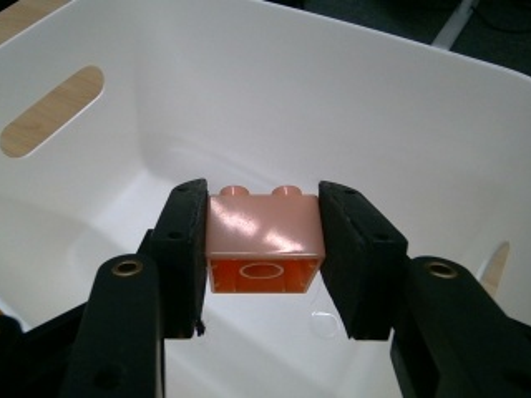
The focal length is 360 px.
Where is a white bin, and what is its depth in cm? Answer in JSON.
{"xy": [395, 125], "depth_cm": 19.5}
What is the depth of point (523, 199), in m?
0.152
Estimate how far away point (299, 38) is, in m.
0.195
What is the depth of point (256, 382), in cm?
22.0
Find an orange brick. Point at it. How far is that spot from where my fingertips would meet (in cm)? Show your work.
Where the fingertips would meet: pixel (261, 219), depth ≈ 11.2 cm
Orange brick: pixel (263, 241), depth ≈ 9.6 cm
Forward = object depth - fingertip depth = 9.6 - 11.2 = -1.6 cm
Right of the fingertips ≈ -0.1 cm
Down from the fingertips ≈ 0.5 cm
Distance = sqrt(forward^2 + right^2 + down^2) = sqrt((-1.6)^2 + (-0.1)^2 + 0.5^2) = 1.7 cm
